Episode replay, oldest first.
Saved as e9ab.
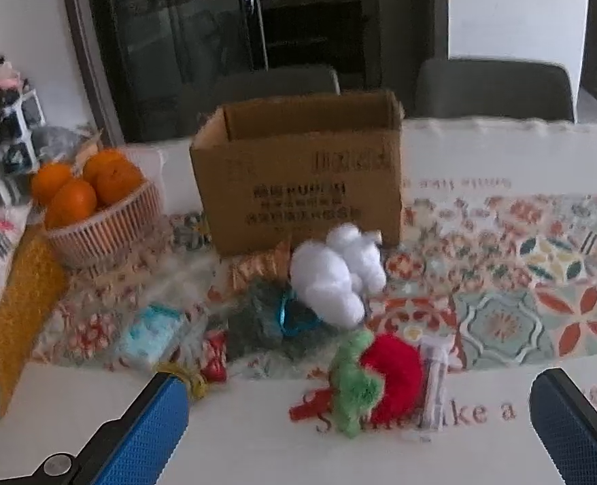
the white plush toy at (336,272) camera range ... 38.2 centimetres
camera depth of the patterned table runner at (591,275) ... 40.4 centimetres
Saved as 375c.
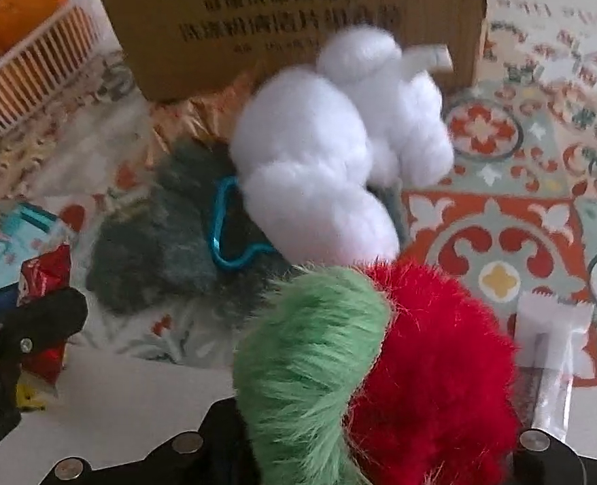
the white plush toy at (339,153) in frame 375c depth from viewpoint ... 14.4 centimetres
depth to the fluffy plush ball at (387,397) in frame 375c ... 7.2 centimetres
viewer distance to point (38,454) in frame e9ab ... 33.2 centimetres
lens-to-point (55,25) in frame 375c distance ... 30.7 centimetres
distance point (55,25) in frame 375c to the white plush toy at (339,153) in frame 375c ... 34.3 centimetres
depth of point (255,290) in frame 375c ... 18.2 centimetres
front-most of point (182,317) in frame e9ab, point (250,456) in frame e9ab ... point (250,456) in frame e9ab
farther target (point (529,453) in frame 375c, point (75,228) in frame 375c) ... point (75,228) in frame 375c
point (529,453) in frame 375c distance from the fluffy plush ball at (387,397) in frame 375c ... 3.2 centimetres
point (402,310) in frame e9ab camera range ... 41.8 centimetres
